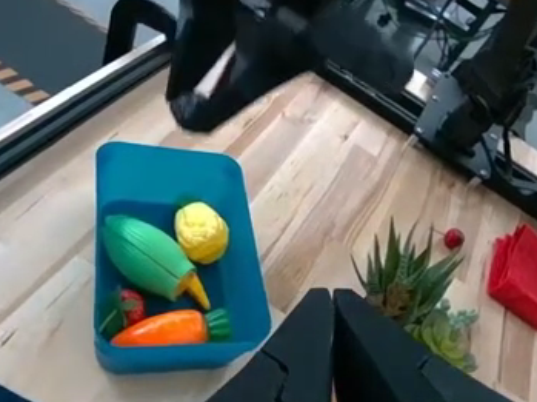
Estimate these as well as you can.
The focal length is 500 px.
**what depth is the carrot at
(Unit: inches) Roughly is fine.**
The camera sees the carrot at a depth of 15 inches.

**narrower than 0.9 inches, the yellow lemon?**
no

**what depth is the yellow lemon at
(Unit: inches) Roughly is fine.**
The depth at the yellow lemon is 17 inches.

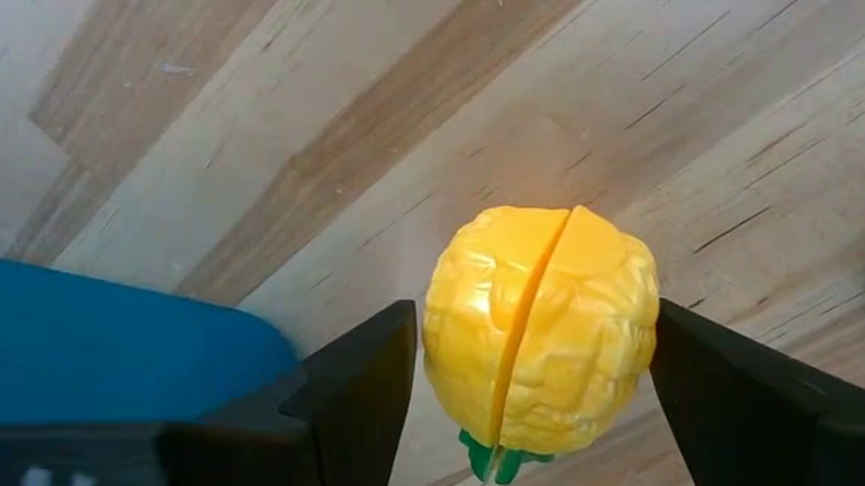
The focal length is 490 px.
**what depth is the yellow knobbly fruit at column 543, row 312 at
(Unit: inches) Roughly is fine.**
The camera sees the yellow knobbly fruit at column 543, row 312 at a depth of 3 inches.

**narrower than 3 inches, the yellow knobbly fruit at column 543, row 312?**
yes

